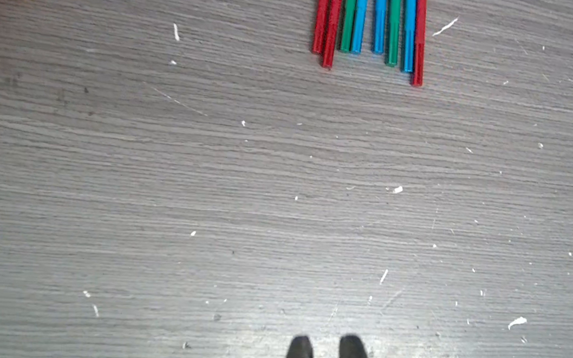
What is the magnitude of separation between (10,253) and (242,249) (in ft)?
0.433

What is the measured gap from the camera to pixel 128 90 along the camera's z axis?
23.1 centimetres

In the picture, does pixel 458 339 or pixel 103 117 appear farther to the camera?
pixel 458 339

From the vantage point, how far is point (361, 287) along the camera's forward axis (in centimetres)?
25.1

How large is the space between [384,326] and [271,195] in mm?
116

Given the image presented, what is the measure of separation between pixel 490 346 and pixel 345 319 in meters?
0.114

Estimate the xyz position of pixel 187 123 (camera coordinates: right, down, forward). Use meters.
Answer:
(-0.061, -0.034, 0.235)

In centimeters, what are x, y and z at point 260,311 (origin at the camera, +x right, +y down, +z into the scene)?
(-1.5, 8.0, 24.5)

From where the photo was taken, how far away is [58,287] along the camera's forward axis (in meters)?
0.233

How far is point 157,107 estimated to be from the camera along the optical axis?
0.233 m

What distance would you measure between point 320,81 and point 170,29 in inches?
3.94

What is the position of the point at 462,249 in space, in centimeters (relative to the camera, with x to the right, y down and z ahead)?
(12.9, 4.8, 25.7)

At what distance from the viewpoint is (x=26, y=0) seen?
22.4cm

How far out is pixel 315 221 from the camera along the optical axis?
0.246 meters

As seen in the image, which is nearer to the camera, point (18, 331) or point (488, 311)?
point (18, 331)

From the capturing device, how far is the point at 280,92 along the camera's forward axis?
0.788 ft

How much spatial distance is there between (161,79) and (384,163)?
15.5 centimetres

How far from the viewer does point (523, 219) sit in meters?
0.261

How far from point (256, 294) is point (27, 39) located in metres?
0.199

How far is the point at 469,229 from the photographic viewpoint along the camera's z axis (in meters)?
0.257
